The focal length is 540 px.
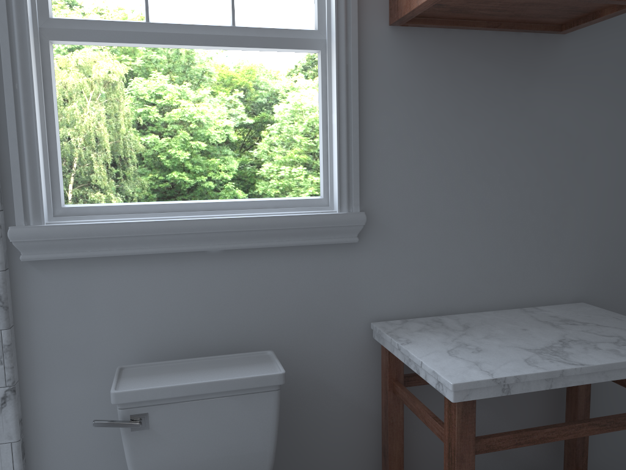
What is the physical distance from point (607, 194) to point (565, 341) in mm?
715

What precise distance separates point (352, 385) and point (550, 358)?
25.5 inches

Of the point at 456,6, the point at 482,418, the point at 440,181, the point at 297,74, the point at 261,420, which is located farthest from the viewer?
the point at 297,74

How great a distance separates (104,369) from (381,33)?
132 cm

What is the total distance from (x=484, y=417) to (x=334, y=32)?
4.64 feet

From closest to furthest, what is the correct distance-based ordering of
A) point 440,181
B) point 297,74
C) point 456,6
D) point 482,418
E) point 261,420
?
point 261,420
point 456,6
point 440,181
point 482,418
point 297,74

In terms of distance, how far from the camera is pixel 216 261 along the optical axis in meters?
1.65

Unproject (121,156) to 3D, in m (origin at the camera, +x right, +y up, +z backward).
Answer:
(-4.67, 1.90, -13.25)

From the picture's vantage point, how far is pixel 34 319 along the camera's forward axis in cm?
153

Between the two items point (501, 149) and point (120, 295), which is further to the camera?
point (501, 149)

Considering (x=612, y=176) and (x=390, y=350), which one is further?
(x=612, y=176)

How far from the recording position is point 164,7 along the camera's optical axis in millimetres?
13683

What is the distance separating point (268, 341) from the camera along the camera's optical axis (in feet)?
5.63

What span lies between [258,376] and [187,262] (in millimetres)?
421

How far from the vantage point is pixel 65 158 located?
12.8 m

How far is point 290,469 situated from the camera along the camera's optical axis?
1782mm

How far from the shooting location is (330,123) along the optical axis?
5.61ft

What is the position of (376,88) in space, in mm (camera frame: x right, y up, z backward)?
(202, 462, -1712)

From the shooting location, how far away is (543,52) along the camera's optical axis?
1847 millimetres

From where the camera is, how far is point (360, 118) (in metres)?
1.71

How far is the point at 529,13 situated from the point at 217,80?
511 inches

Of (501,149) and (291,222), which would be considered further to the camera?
(501,149)

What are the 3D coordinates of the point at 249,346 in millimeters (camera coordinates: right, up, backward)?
(-200, -348, -1700)
